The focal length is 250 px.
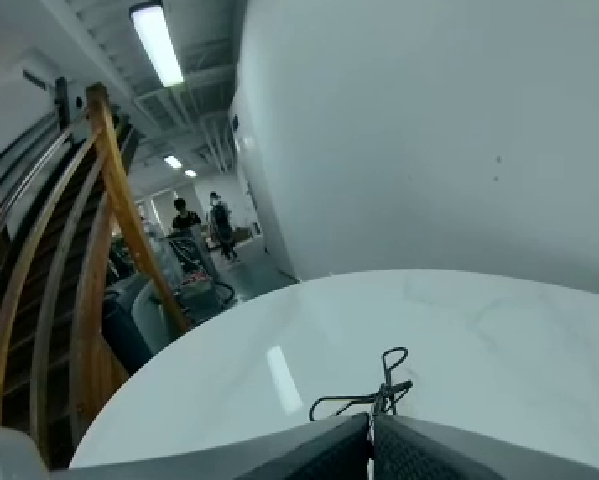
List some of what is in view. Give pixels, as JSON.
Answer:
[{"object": "black wire clip", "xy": [376, 400]}]

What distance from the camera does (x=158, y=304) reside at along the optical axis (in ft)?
6.43

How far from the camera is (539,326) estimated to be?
0.17m

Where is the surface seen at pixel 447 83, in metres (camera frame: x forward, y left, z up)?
(0.348, -0.216, 0.267)

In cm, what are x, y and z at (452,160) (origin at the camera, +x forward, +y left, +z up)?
(38.3, -24.8, 14.8)

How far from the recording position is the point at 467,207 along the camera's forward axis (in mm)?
373

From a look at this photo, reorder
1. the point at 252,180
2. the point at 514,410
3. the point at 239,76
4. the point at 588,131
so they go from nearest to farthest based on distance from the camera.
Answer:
the point at 514,410
the point at 588,131
the point at 239,76
the point at 252,180

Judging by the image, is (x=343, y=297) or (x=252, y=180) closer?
(x=343, y=297)

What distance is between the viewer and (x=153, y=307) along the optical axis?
1870 millimetres

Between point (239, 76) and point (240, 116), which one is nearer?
point (239, 76)

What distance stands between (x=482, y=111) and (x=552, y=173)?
0.14 m

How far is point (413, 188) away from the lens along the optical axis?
50.6 centimetres

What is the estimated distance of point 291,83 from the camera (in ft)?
3.49

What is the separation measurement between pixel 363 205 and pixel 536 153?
527mm

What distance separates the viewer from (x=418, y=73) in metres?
0.40

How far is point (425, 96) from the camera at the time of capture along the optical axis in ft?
1.32

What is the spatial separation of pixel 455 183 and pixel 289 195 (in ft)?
4.40

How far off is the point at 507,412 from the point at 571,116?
1.065 feet
